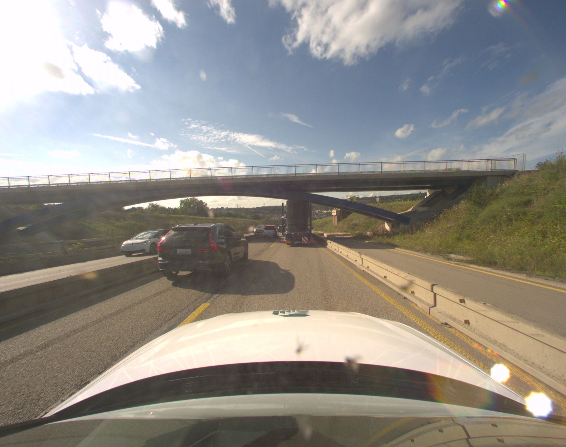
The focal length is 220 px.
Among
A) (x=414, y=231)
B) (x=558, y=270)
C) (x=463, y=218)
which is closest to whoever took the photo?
(x=558, y=270)

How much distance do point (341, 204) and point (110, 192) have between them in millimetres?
30132

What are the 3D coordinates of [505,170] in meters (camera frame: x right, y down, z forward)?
(24.96, -5.85, 24.61)

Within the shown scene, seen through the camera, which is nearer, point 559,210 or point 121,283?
point 121,283

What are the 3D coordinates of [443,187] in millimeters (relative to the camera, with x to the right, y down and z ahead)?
(23545, -5268, 32475)

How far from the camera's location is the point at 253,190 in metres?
28.9

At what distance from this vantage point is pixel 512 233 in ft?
33.4

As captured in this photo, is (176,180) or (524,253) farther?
(176,180)

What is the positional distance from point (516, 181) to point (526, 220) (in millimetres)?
6194

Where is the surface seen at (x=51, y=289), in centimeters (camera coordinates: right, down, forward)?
(-450, 127, 447)

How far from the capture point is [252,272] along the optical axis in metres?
7.42

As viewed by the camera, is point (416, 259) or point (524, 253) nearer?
point (524, 253)

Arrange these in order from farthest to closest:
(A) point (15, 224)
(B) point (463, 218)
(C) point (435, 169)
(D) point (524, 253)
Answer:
(A) point (15, 224)
(C) point (435, 169)
(B) point (463, 218)
(D) point (524, 253)

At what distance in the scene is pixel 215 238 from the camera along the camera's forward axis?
6.29 meters

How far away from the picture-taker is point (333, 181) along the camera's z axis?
2759 cm

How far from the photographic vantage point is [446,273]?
6.58 metres

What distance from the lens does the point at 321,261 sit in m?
9.50

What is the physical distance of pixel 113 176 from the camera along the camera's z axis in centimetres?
2722

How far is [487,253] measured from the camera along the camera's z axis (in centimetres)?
772

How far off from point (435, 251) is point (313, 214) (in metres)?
7.73

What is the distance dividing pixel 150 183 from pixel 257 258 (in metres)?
22.7

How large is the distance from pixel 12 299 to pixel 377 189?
35112mm

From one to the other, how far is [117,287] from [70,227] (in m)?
57.6
